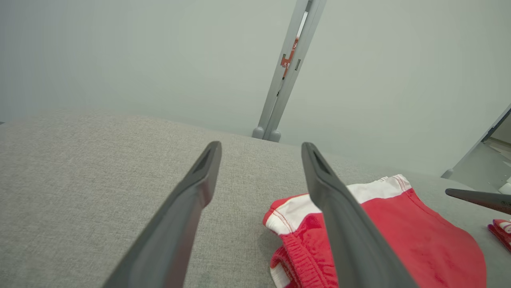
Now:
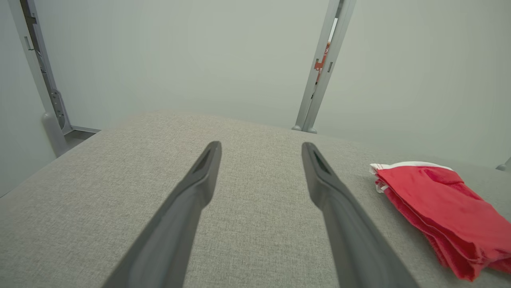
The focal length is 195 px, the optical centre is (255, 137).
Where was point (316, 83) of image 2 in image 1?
[283, 79]
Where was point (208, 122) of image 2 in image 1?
[139, 127]
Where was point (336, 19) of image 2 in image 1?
[306, 13]
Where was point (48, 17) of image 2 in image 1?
out of view
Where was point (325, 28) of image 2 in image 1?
[294, 22]
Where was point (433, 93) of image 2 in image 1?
[396, 100]
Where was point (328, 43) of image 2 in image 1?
[296, 38]
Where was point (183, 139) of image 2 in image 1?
[91, 156]
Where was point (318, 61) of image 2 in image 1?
[285, 56]
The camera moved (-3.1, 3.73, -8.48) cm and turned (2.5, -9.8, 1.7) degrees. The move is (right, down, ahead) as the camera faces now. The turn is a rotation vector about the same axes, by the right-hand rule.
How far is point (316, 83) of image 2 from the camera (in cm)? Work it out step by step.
In image 1: (283, 79)
Lens distortion: small
With the camera's turn undone = (283, 79) rotated by (-2.5, 9.8, -1.7) degrees = (316, 85)
Shift in y = 85 - 83 = 2 px, too small to triangulate
Estimated depth: about 71.4 cm
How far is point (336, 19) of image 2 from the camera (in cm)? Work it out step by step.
In image 1: (306, 13)
Lens distortion: small
With the camera's turn undone = (306, 13) rotated by (-2.5, 9.8, -1.7) degrees = (338, 16)
Shift in y = 16 - 19 = -3 px, too small to triangulate
Estimated depth: about 61.3 cm
